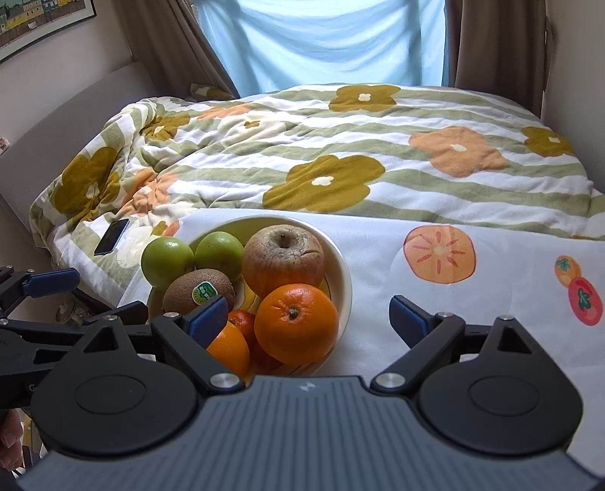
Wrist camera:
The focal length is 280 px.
will need to grip the orange at (297, 319), how wide is it
(a) 5.7 centimetres
(b) 12.0 centimetres
(a) 5.7 centimetres

Please give distance of the orange at (297, 319) from the green apple at (166, 258).
(a) 26.4 centimetres
(b) 14.1 centimetres
(b) 14.1 centimetres

If I'm looking through this camera, how far away is the bowl at (337, 285)?
(a) 24.0 centimetres
(b) 13.3 centimetres
(c) 7.4 centimetres
(d) 43.2 centimetres
(a) 24.0 centimetres

